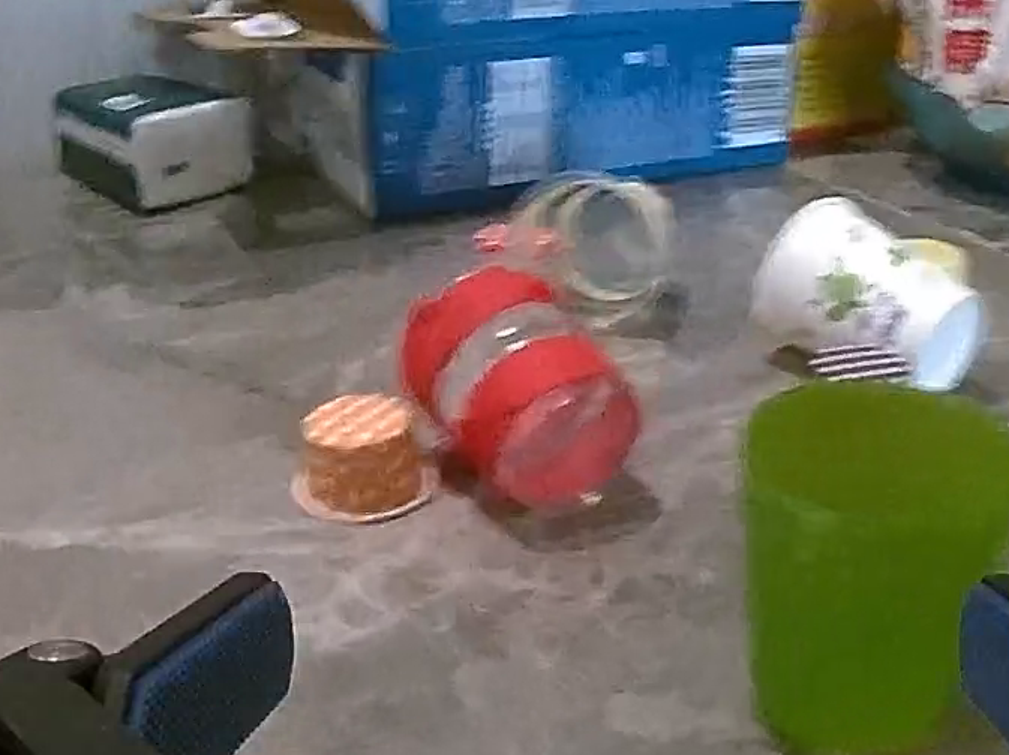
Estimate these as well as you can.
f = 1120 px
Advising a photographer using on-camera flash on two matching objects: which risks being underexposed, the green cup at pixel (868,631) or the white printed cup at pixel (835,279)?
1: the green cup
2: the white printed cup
2
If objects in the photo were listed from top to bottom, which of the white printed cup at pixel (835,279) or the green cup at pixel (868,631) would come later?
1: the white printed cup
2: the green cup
2
